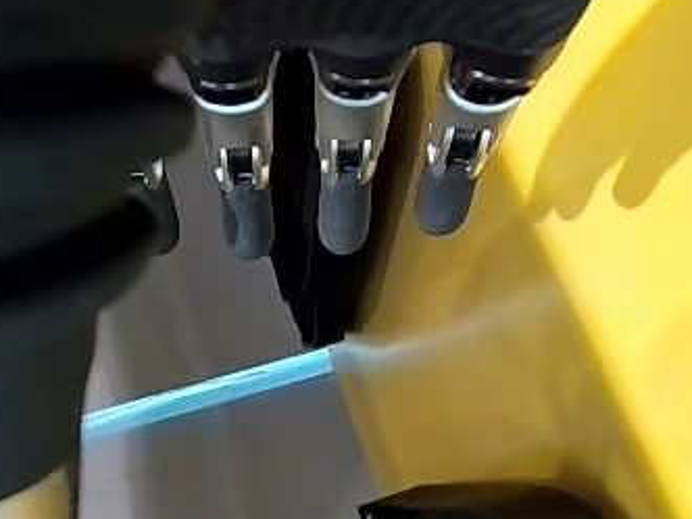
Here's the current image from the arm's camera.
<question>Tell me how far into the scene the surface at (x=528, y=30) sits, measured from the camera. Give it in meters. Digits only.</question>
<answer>0.093</answer>
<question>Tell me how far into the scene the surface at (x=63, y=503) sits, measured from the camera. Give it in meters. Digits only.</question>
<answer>0.074</answer>
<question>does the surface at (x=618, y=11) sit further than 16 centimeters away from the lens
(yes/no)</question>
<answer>yes</answer>
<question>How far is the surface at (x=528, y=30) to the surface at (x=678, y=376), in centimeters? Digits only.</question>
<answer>15.7</answer>
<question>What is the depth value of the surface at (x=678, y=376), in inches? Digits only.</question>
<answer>8.3</answer>
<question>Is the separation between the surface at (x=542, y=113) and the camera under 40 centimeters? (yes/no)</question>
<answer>yes</answer>
